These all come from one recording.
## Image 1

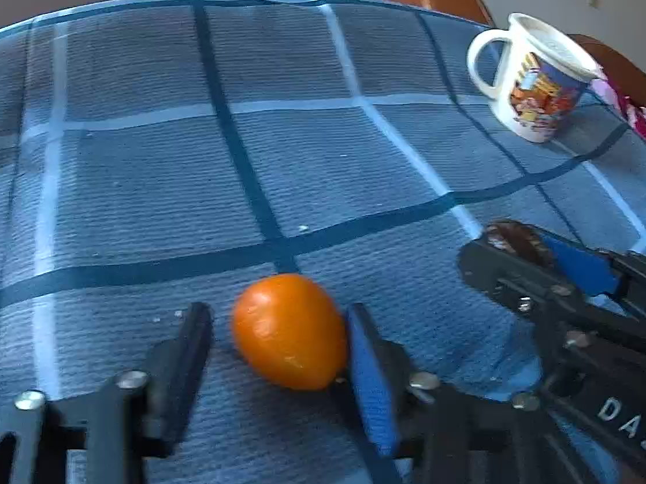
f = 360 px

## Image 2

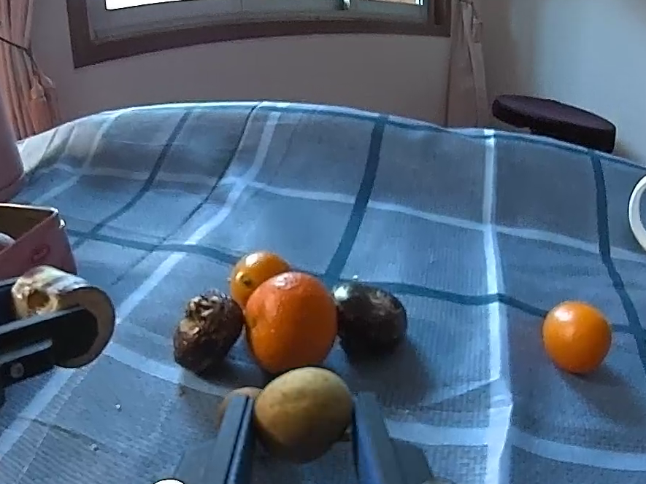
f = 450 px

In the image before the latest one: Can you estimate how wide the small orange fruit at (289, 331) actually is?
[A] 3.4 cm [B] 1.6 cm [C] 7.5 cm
A

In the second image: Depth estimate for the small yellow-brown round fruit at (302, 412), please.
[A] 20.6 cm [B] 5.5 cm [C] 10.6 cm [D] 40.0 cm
C

